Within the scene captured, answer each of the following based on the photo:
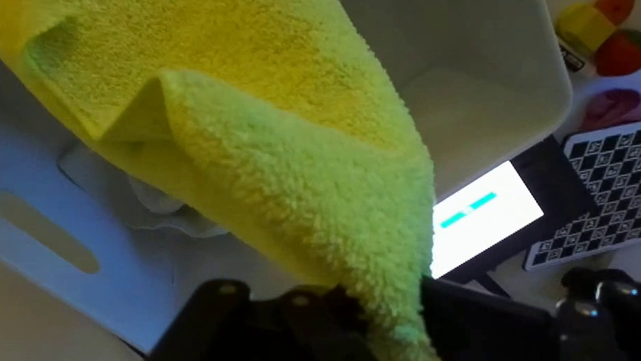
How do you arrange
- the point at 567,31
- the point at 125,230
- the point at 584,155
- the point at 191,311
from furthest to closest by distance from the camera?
the point at 584,155 > the point at 567,31 > the point at 125,230 > the point at 191,311

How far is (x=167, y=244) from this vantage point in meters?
0.502

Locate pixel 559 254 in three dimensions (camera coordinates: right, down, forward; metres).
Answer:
(0.297, 0.092, 0.651)

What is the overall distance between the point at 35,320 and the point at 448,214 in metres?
0.483

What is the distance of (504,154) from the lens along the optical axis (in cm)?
38.2

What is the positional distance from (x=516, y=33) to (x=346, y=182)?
0.886 feet

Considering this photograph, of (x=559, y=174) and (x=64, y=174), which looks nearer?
(x=64, y=174)

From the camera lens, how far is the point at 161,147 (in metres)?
0.162

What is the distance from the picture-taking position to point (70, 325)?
591 mm

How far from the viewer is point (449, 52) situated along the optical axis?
47.7 centimetres

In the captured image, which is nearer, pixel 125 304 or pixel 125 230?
pixel 125 304

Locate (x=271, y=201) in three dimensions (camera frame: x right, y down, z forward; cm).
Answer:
(-1.4, 0.6, 13.8)

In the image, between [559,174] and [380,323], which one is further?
[559,174]

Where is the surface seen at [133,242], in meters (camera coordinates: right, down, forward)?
(-0.174, 0.058, 0.464)

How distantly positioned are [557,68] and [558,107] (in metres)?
0.033

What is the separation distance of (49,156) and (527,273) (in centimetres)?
58.6

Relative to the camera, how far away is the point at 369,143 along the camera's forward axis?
0.521 ft

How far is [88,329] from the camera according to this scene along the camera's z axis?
1.966 ft

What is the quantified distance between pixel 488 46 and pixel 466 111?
2.19 inches

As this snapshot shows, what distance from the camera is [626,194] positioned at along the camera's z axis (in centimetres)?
62.6

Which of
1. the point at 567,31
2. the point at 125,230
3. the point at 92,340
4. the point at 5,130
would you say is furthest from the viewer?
the point at 92,340

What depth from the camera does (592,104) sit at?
55.4cm

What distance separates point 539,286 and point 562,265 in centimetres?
4.4
